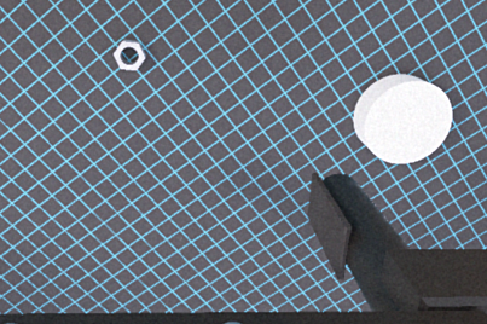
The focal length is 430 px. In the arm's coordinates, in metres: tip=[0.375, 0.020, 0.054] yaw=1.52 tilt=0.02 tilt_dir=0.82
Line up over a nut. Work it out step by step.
Nut: pixel (122, 61)
Where the gripper would land: (165, 101)
Error right in the picture ≈ -0.019 m
Error up in the picture ≈ 0.022 m
Picture right, in the arm's axes = (cos(yaw), sin(yaw)) = (cos(1.52), sin(1.52)) = (0.051, 0.999)
Picture up, in the arm's axes = (-sin(yaw), cos(yaw)) = (-0.999, 0.051)
Move = error right × picture right + error up × picture up = -0.019 × (0.051, 0.999) + 0.022 × (-0.999, 0.051) = (-0.023, -0.018) m
Goal = tip + move = (0.375, 0.020) + (-0.023, -0.018) = (0.352, 0.002) m
Length of the move = √((-0.023)² + (-0.018)²) = 0.029 m
Lined up already (within 0.02 m)? 0.029 ≥ 0.02, so no
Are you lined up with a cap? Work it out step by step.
Cap: pixel (403, 119)
Where the gripper would land: (165, 101)
Error right in the picture ≈ 0.115 m
Error up in the picture ≈ -0.005 m
Picture right, in the arm's axes = (cos(yaw), sin(yaw)) = (cos(1.52), sin(1.52)) = (0.051, 0.999)
Picture up, in the arm's axes = (-sin(yaw), cos(yaw)) = (-0.999, 0.051)
Move = error right × picture right + error up × picture up = 0.115 × (0.051, 0.999) + (-0.005) × (-0.999, 0.051) = (0.011, 0.115) m
Goal = tip + move = (0.375, 0.020) + (0.011, 0.115) = (0.386, 0.135) m
Length of the move = √(0.011² + 0.115²) = 0.116 m
Lined up (within 0.02 m)? 0.116 ≥ 0.02, so no
